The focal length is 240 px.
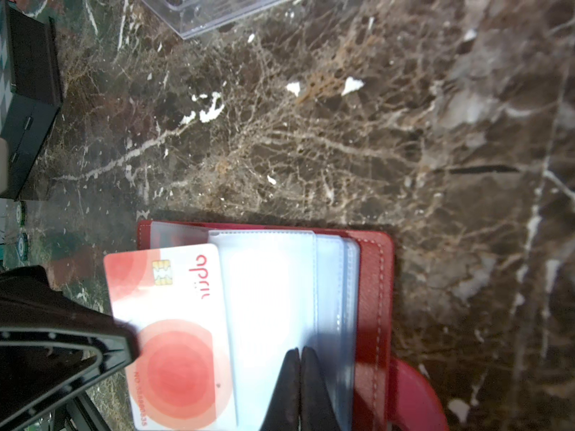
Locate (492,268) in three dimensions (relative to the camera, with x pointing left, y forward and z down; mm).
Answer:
(-61, 69, 15)

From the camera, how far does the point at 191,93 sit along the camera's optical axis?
15.6 centimetres

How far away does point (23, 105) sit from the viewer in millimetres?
281

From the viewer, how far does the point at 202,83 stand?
15.0 centimetres

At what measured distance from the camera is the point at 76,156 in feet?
0.879

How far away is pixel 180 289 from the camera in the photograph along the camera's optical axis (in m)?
0.112

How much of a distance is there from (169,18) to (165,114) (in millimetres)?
53

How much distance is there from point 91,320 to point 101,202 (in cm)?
14.7

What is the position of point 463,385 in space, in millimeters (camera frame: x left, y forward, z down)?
(-55, 72, 50)

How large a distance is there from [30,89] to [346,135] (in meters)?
0.368

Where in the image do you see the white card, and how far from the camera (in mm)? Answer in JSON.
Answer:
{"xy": [175, 335], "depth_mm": 115}

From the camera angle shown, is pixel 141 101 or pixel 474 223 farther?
pixel 141 101

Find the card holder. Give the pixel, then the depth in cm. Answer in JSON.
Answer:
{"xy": [375, 298], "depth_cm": 8.2}

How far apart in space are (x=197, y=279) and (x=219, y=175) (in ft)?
0.183

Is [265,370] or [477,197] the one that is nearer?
[477,197]

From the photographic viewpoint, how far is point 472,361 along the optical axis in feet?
0.232

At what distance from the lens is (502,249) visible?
6.8 cm

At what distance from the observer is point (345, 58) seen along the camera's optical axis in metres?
0.098

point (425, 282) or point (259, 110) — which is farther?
point (259, 110)
